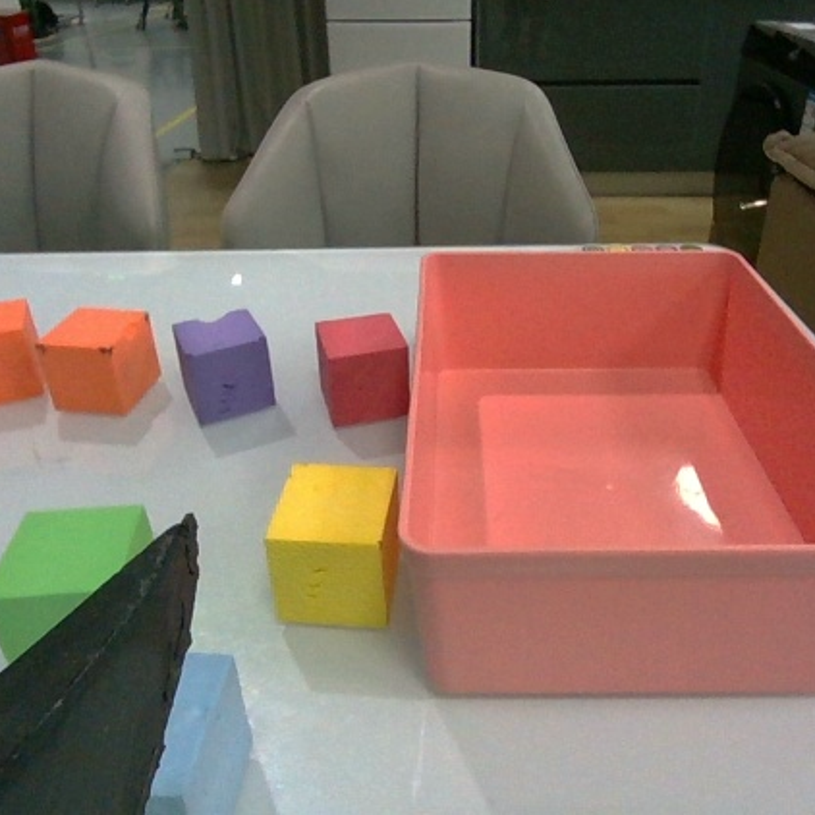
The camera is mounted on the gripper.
Input: How far should you strafe to line up with the blue block @ (209, 742) in cm? Number only. Count right as positive.
Output: -9.1
Input: Quick check: fingertips to the blue block @ (209, 742), along the approach axis, how far in cm? Number only.
Output: 10.7
Input: Quick one: in the hand's frame, is the blue block @ (209, 742) up or down from the tool line, and how far in cm? Number only. Count down as positive.
Output: +20.8
